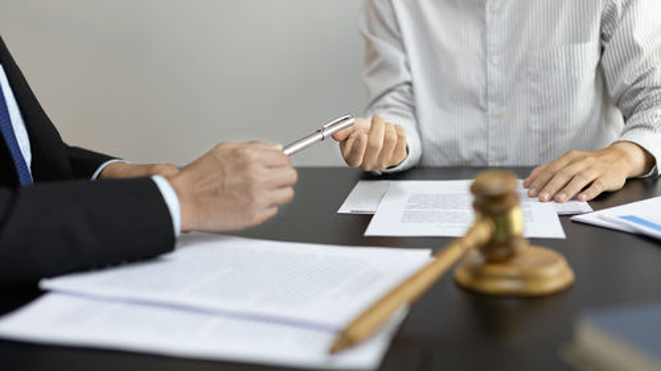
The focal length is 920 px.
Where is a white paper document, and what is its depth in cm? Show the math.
Location: (255, 277)
Endpoints: (41, 283), (427, 262)
Size in the image = √((427 - 41)² + (283 - 262)²) = 387 px
Physical size ≈ 32.0 cm
Depth = focal length × physical size / size in the image = 920 × 32.0 / 387 = 76.1 cm
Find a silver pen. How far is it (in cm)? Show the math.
Location: (319, 135)
Endpoints: (284, 152), (352, 118)
Size in the image = √((352 - 284)² + (152 - 118)²) = 76 px
Physical size ≈ 8.6 cm
Depth = focal length × physical size / size in the image = 920 × 8.6 / 76 = 104.1 cm
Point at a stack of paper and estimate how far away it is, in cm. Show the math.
Location: (380, 188)
Endpoints: (348, 196), (588, 203)
Size in the image = √((588 - 348)² + (203 - 196)²) = 240 px
Physical size ≈ 27.7 cm
Depth = focal length × physical size / size in the image = 920 × 27.7 / 240 = 106.2 cm
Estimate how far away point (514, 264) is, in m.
0.752
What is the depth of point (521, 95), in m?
1.370
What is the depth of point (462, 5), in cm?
138.8
